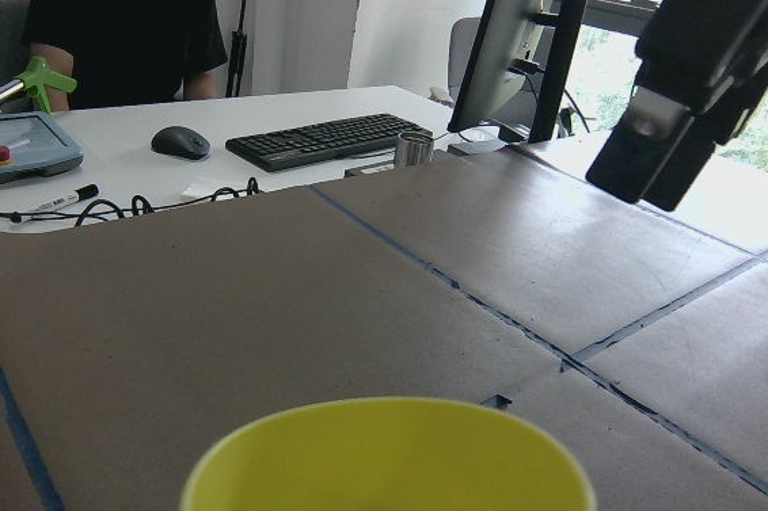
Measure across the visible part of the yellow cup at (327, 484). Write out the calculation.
True size ≈ 9.3 cm
Endpoints: (186, 484), (589, 484)
Size in the image = 589 - 186 = 403 px
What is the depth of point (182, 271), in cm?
59.4
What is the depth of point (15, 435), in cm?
39.9
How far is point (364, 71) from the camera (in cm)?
239.1
